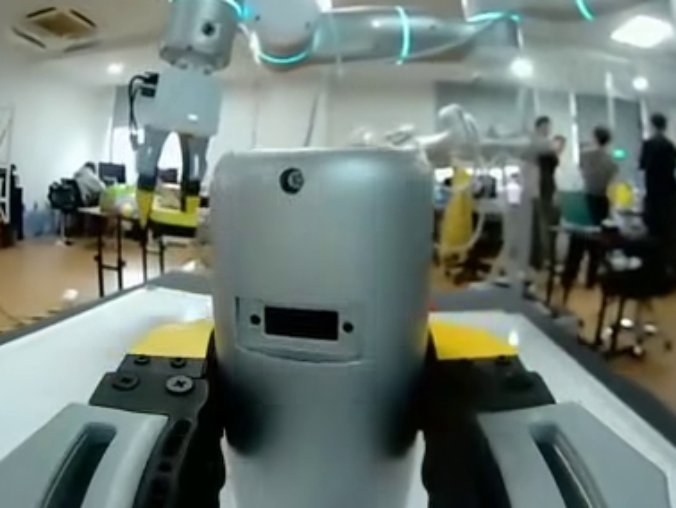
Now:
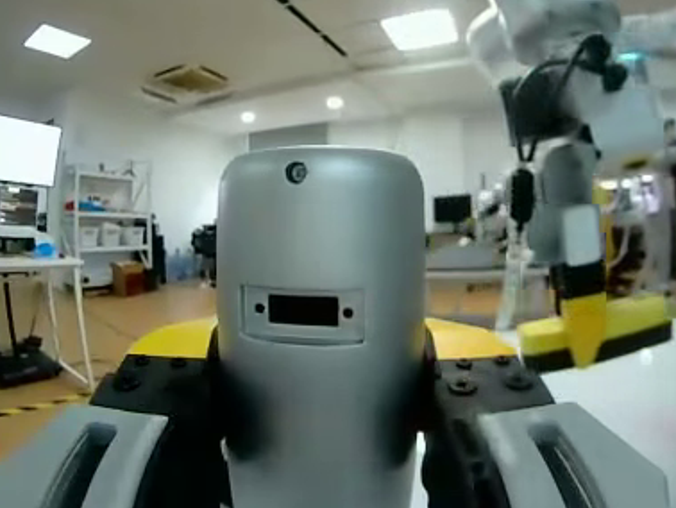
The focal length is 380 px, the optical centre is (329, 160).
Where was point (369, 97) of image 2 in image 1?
[236, 58]
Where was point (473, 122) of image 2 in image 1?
[338, 94]
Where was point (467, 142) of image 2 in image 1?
[332, 113]
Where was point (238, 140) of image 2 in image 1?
[103, 93]
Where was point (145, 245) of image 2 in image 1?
[3, 198]
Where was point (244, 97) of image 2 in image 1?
[111, 47]
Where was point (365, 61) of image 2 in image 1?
hidden
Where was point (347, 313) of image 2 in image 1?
moved
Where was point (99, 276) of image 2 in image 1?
out of view
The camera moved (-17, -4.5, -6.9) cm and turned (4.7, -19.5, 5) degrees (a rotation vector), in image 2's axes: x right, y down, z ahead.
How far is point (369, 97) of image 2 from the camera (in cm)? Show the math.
In image 1: (236, 58)
Lens distortion: small
With the camera's turn undone = (236, 58) rotated by (-4.7, 19.5, -5) degrees = (361, 96)
Parallax in x = 361 - 369 = -8 px, too small to triangulate
Depth by eye ≈ 482.4 cm
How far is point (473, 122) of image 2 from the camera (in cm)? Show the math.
In image 1: (338, 94)
Lens distortion: too large to triangulate
Depth by eye ≈ 475.5 cm
